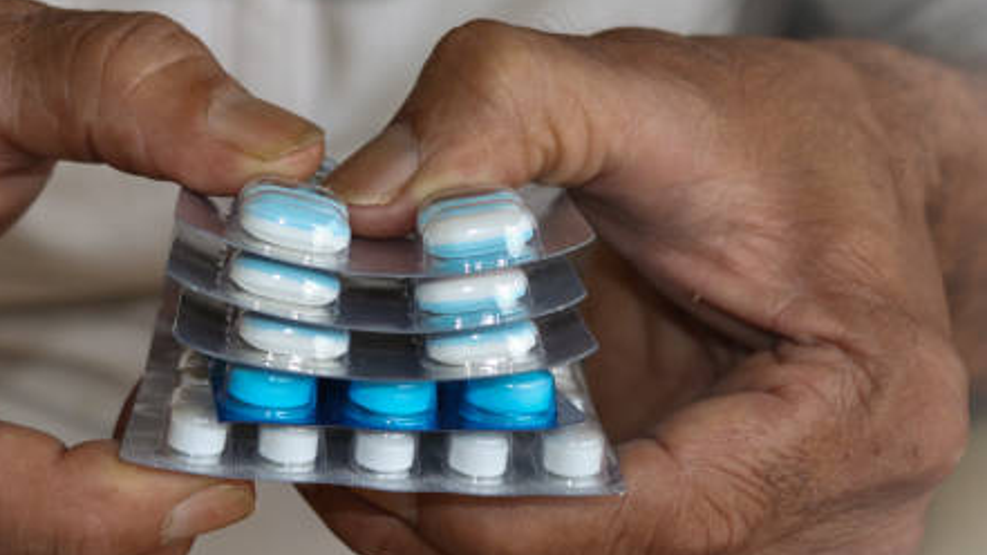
### how big is the white pill at (484,345) lengthwise
A. 3.2 cm B. 5.4 cm C. 1.9 cm
C

### how big is the oval tablet at (477,227) lengthwise
I need it in cm.
2.0 cm

### how big is the blue pill at (294,218) lengthwise
A. 1.9 cm B. 6.7 cm C. 3.5 cm
A

### What's the actual width across the oval tablet at (477,227) in cm?
1.0 cm

### Tell me how wide the blue pill at (294,218) is. I need it in cm.
1.0 cm

### Estimate the distance from the camera to the white pill at (484,345).
A. 36.4 cm B. 62.0 cm
A

### What distance separates the oval tablet at (477,227) from the camera?
A. 21.2 cm B. 108.1 cm C. 36.5 cm D. 62.8 cm
C

